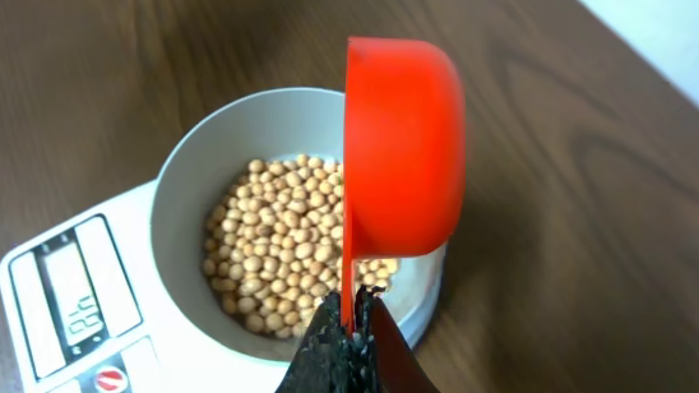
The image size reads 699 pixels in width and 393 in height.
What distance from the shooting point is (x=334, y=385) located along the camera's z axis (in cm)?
6.5

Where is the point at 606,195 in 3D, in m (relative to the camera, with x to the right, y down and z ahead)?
(0.174, -0.001, 0.283)

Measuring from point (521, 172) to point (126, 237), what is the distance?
0.249m

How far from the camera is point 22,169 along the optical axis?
0.255 metres

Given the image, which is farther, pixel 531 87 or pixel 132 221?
pixel 531 87

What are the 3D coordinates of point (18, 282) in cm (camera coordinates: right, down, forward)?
(-17.4, 4.5, 21.2)

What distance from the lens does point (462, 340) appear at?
23.5 centimetres

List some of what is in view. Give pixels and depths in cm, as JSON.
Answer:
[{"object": "bowl", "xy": [190, 169], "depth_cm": 18.2}, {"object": "red scoop", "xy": [401, 151], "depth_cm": 9.6}]

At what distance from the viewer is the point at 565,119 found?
12.09 inches

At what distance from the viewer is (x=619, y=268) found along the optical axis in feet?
0.861

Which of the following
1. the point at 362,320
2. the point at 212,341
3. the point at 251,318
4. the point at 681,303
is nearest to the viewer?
the point at 362,320

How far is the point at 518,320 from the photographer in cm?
24.3

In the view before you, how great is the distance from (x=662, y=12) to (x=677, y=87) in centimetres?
6.0

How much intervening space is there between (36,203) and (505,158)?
0.304 m

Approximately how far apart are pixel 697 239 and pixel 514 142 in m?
0.131

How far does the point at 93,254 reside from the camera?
0.217m

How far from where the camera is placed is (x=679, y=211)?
284 mm

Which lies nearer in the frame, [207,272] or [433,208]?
[433,208]
